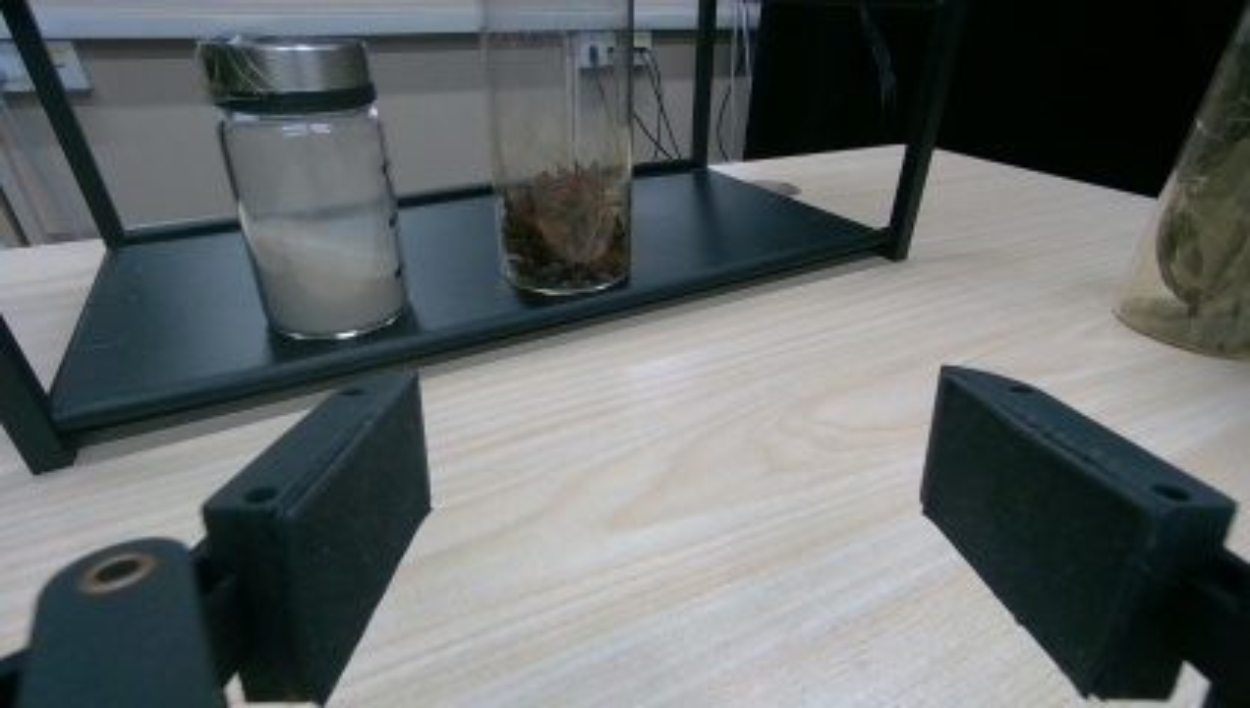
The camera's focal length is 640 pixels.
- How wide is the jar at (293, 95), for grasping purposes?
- 5.4 cm
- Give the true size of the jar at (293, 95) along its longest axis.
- 10.7 cm
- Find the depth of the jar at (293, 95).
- 21.4 cm
